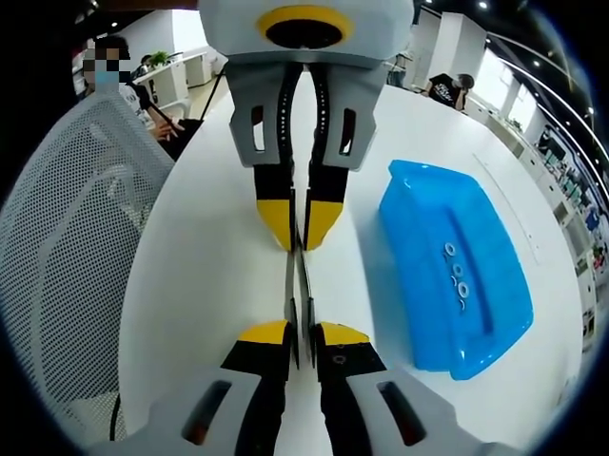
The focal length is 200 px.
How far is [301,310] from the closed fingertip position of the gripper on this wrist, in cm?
1.3

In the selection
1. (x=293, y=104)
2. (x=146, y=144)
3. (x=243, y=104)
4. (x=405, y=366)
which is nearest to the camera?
(x=243, y=104)

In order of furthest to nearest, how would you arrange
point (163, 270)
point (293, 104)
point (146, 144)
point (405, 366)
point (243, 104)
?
point (293, 104) > point (146, 144) > point (163, 270) > point (405, 366) > point (243, 104)

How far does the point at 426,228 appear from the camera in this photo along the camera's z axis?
0.368ft

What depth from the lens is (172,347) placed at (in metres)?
0.102

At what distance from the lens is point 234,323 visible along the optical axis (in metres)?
0.120

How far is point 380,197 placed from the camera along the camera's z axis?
0.199 meters

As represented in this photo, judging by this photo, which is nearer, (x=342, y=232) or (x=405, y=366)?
(x=405, y=366)

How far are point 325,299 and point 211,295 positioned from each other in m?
0.082

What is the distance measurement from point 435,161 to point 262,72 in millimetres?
302

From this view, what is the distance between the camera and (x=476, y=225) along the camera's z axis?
0.159m

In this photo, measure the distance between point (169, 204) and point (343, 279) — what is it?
18.1 centimetres

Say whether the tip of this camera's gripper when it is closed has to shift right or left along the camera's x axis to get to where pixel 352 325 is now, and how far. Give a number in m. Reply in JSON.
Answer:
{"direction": "right", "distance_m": 0.028}

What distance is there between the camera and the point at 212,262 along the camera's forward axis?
14.3 centimetres

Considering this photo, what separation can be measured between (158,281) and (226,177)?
0.415ft

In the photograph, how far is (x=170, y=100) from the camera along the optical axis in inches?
85.43

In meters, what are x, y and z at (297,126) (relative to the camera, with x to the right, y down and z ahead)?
(-0.014, -0.158, 0.271)

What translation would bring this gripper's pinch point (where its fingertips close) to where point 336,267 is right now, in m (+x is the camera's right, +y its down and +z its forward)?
(0.019, -0.035, 0.025)

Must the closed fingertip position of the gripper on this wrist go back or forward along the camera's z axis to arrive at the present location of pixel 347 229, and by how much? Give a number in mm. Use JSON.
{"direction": "forward", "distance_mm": 46}

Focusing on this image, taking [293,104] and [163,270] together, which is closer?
[163,270]

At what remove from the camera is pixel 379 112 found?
350mm

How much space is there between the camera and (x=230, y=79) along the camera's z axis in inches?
3.04

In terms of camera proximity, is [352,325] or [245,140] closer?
[245,140]

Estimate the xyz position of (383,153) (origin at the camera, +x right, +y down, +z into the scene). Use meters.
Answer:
(0.106, -0.110, 0.251)

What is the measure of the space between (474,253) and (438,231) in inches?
2.04

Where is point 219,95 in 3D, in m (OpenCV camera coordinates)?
(-1.312, -2.069, 2.314)

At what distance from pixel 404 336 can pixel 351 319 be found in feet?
0.148
